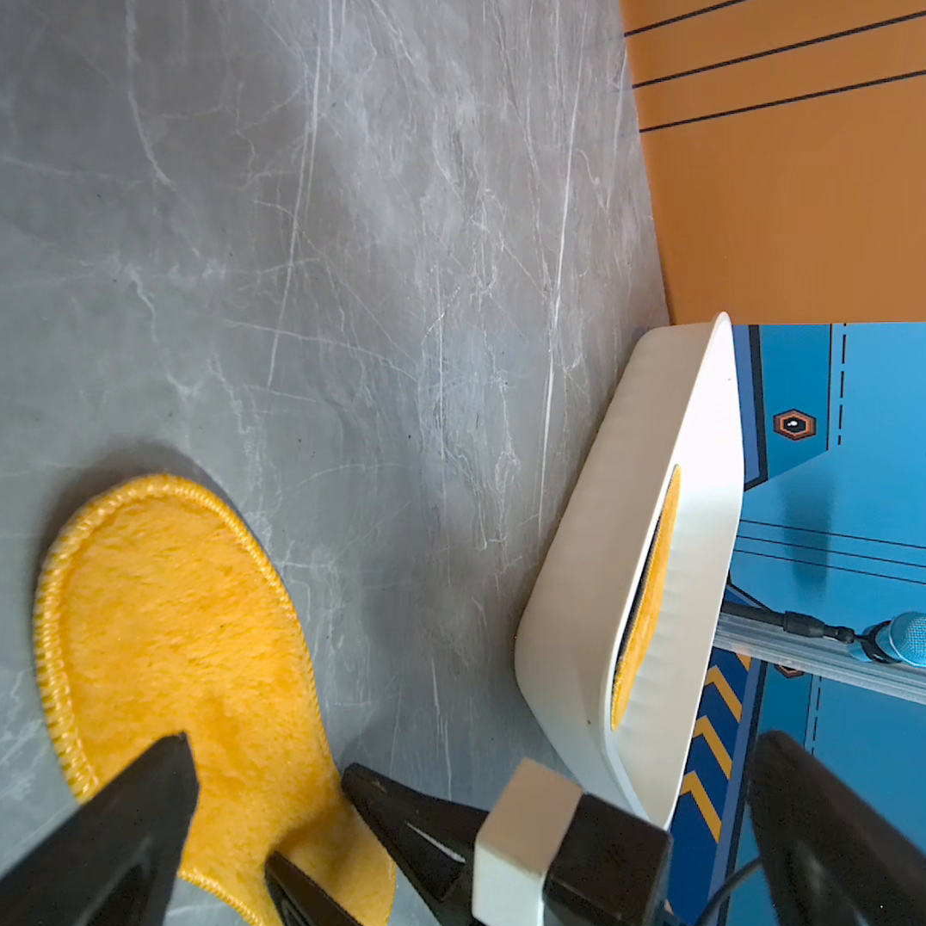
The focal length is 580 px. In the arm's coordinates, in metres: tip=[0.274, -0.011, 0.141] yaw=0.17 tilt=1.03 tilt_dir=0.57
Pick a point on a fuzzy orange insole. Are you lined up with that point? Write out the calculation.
Fuzzy orange insole: pixel (170, 643)
Going straight down, the gripper lands at: (107, 598)
Gap right in the image ≈ 0.016 m
Gap up in the image ≈ -0.018 m
Image right, in the arm's axes = (cos(yaw), sin(yaw)) = (cos(0.17), sin(0.17)) = (0.986, 0.169)
Image up, in the arm's axes = (-sin(yaw), cos(yaw)) = (-0.169, 0.986)
Move = gap right × image right + gap up × image up = 0.016 × (0.986, 0.169) + (-0.018) × (-0.169, 0.986) = (0.019, -0.015) m
Target = tip + move = (0.274, -0.011) + (0.019, -0.015) = (0.293, -0.026) m
Distance to move = √(0.019² + (-0.015)²) = 0.024 m
Lined up (within 0.02 m)? 0.024 ≥ 0.02, so no
